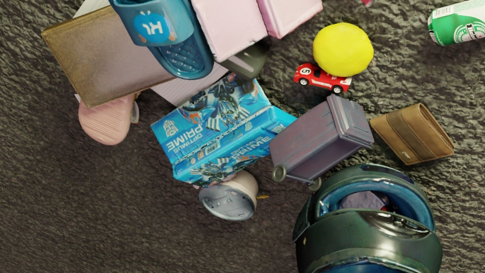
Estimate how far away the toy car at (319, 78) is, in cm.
89.1
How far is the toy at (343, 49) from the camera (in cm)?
84.7
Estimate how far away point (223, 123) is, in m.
0.950
